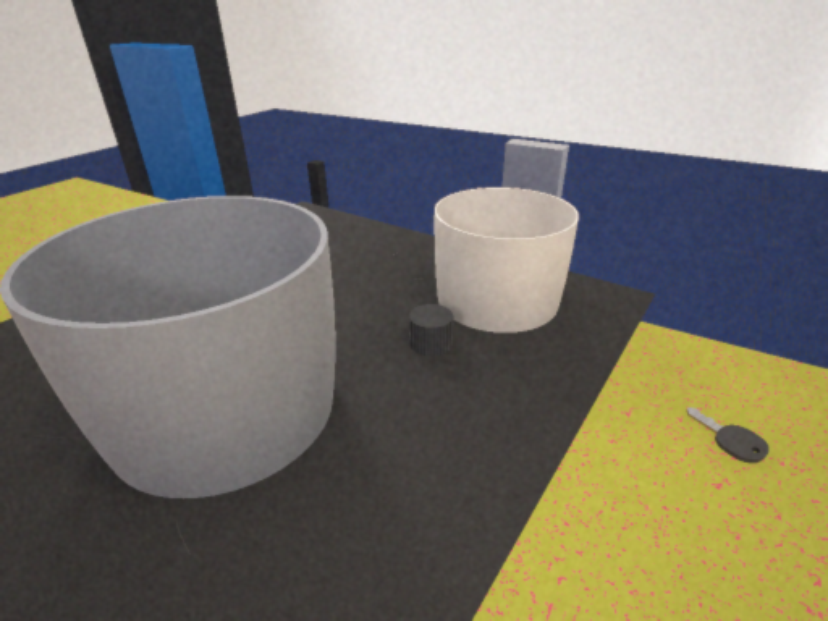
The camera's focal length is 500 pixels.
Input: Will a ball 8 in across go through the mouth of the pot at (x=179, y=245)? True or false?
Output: False.
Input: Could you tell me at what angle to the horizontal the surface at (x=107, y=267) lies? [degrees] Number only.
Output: 89
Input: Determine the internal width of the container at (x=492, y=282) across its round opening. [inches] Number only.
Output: 4
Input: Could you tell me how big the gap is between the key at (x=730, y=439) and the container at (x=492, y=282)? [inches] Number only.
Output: 4
